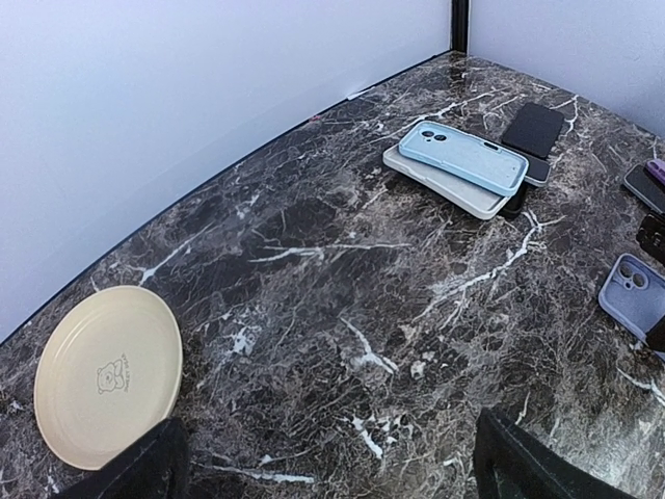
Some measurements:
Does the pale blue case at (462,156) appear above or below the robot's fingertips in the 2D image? above
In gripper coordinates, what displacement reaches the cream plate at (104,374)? left: 23.1 cm; down: 15.5 cm; forward: 16.5 cm
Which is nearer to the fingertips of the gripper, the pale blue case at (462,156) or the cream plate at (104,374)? the cream plate
